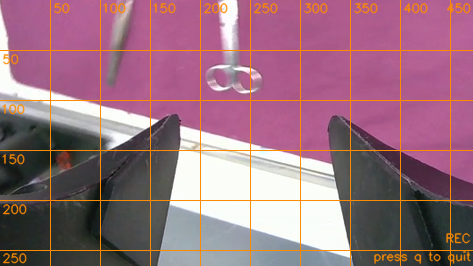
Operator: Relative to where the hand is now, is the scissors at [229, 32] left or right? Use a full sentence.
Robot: With respect to the fingers, the scissors at [229, 32] are located on the left.
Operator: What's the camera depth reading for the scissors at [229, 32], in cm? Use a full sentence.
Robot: Judging by eye, the scissors at [229, 32] are 33.7 centimetres from the camera.
